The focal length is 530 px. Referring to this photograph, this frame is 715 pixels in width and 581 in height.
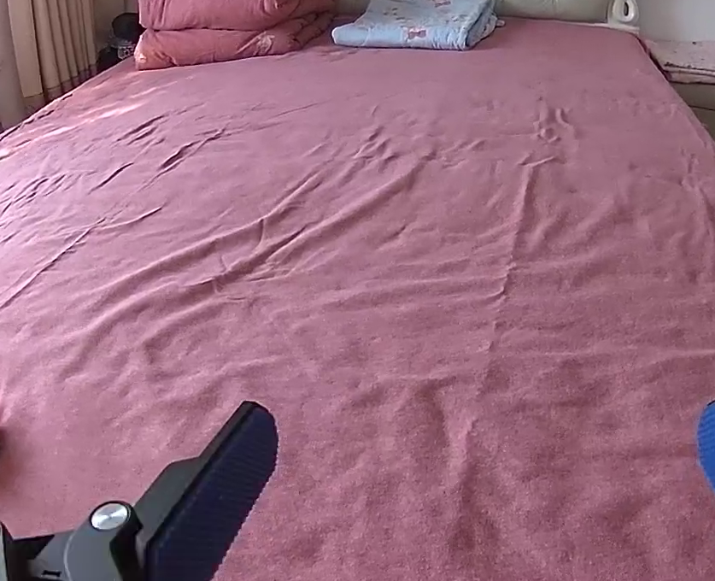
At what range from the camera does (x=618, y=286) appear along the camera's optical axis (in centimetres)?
49.7

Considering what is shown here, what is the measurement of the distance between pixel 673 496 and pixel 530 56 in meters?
1.28

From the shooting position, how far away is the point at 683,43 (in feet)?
5.08

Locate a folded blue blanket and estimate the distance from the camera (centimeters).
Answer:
(417, 21), 152.0 centimeters

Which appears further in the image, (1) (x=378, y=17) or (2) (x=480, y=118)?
(1) (x=378, y=17)

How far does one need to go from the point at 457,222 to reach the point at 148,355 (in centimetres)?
38.8

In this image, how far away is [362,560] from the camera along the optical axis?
0.32 m

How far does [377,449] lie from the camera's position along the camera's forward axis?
0.39 m

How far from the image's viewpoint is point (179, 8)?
1.51 meters

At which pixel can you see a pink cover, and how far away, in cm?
(400, 243), 60.8 cm

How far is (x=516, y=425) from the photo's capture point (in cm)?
38.6

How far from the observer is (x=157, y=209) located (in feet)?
2.47

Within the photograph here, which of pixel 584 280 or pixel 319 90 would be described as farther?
pixel 319 90

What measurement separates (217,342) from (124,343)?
0.11 m

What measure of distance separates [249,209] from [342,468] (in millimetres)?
437

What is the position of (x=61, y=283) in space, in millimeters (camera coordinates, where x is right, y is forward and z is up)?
(-401, 624, 3)

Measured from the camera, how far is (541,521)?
1.035ft

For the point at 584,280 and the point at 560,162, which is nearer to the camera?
the point at 584,280

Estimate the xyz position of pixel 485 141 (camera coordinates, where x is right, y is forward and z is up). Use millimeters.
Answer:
(204, 817, 244)
